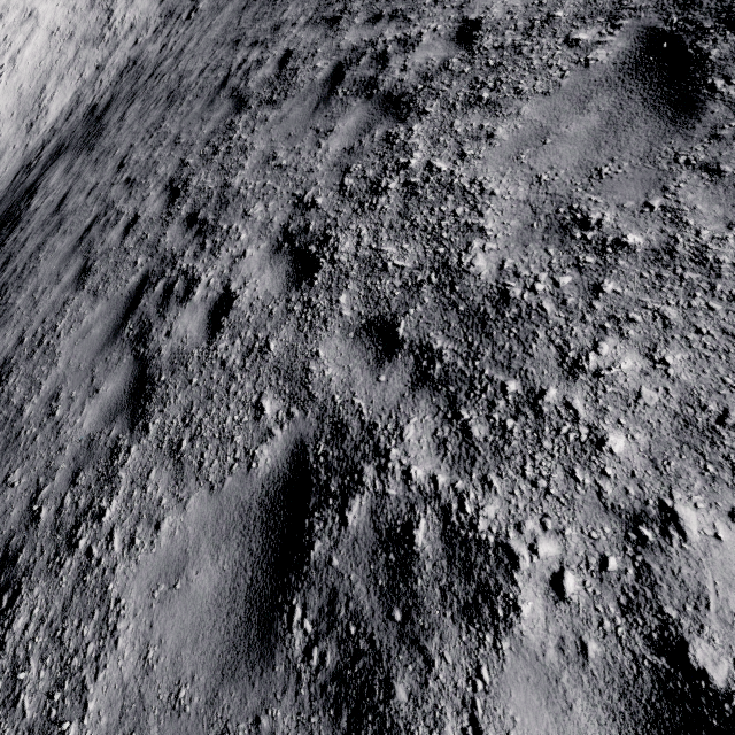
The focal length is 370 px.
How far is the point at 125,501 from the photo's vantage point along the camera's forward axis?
3.07 metres

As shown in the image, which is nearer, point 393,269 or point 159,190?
point 393,269

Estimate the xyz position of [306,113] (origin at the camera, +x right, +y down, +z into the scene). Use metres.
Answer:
(-0.85, -3.54, 5.11)

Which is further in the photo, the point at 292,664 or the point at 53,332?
the point at 53,332

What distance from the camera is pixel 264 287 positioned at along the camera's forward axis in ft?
11.8

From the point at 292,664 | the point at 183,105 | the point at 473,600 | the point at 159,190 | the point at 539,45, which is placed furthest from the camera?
the point at 183,105

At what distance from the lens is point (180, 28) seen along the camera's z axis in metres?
13.7

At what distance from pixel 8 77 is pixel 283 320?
3442 centimetres

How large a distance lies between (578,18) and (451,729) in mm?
5195

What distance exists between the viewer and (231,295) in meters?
3.80

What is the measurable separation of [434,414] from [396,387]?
0.33 metres

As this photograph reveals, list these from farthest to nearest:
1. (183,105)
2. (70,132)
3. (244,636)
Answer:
(70,132) → (183,105) → (244,636)

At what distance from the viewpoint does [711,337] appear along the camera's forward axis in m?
1.74

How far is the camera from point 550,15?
11.6ft

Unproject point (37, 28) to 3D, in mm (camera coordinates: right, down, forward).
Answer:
(-21787, -22393, 24250)

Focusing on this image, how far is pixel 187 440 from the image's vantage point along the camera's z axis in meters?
3.07

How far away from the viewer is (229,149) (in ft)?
19.2

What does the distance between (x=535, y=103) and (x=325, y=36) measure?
514 cm

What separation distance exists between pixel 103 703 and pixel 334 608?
172 cm

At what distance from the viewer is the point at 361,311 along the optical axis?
2.84m

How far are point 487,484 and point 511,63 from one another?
3.86 metres

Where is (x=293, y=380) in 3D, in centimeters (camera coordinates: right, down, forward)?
(-57, 10, 283)

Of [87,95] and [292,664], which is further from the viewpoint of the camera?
[87,95]
